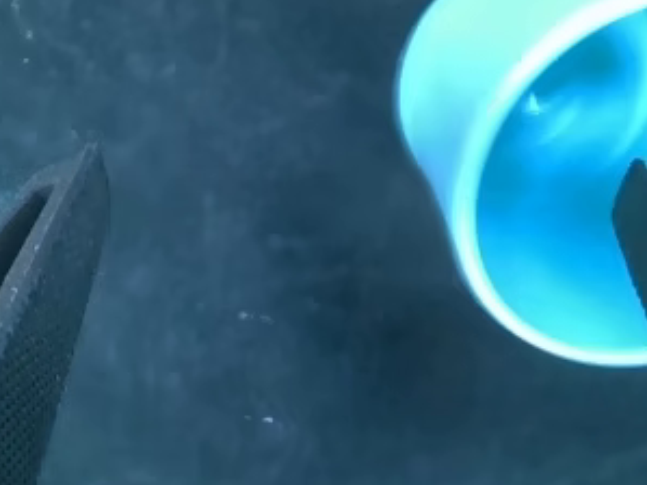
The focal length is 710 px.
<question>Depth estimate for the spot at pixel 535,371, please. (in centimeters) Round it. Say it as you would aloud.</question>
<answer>Twenty-seven centimetres</answer>
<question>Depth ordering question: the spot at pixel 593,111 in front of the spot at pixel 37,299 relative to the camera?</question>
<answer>No</answer>
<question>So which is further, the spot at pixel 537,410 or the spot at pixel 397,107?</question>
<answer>The spot at pixel 537,410</answer>
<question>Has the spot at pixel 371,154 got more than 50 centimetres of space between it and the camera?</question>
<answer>No</answer>
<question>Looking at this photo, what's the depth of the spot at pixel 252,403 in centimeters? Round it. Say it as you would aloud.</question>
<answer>Twenty-seven centimetres</answer>
